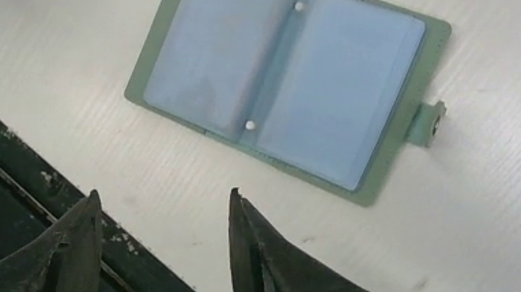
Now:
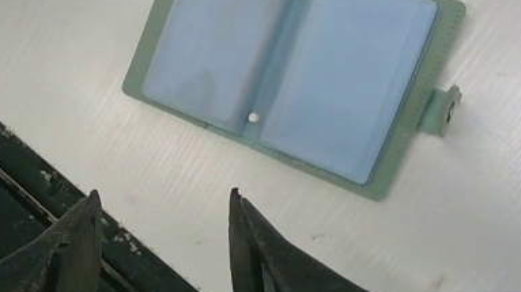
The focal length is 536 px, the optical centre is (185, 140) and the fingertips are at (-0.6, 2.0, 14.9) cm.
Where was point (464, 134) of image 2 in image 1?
[448, 146]
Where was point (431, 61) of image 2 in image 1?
[419, 77]
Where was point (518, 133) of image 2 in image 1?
[498, 146]
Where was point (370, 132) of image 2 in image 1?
[361, 141]
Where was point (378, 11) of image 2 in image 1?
[370, 28]
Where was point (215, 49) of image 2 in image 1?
[215, 59]
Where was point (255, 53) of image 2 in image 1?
[253, 64]
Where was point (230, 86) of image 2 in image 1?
[229, 94]
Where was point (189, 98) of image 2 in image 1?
[189, 105]
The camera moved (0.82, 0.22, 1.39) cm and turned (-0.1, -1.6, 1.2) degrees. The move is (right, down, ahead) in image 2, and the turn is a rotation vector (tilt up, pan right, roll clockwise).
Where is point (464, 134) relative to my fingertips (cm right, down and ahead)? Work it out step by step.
Match in image 1: (448, 146)
Lens distortion: small
With the camera's turn undone = (448, 146) rotated by (0.1, 1.6, -1.2) degrees = (467, 139)
Shift in y = 139 - 134 = 5 px, too small to triangulate
Depth ~ 25.8 cm
Right of the camera ~ 13.6 cm
Down from the camera ~ -0.3 cm
Offset = (right, down, depth) - fingertips = (13.6, -0.3, 25.8) - (-0.6, 2.0, 14.9) = (14.2, -2.3, 10.9) cm
Would the fingertips close on that exact spot? no
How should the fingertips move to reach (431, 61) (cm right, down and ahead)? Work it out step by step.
Match in image 1: (419, 77)
Lens distortion: small
With the camera's turn undone = (419, 77) rotated by (0.1, 1.6, -1.2) degrees = (436, 70)
Shift in y = 70 - 61 = 9 px, too small to triangulate
Depth ~ 25.6 cm
Right of the camera ~ 11.9 cm
Down from the camera ~ -3.8 cm
Offset = (right, down, depth) - fingertips = (11.9, -3.8, 25.6) - (-0.6, 2.0, 14.9) = (12.5, -5.8, 10.7) cm
Would the fingertips close on that exact spot? no
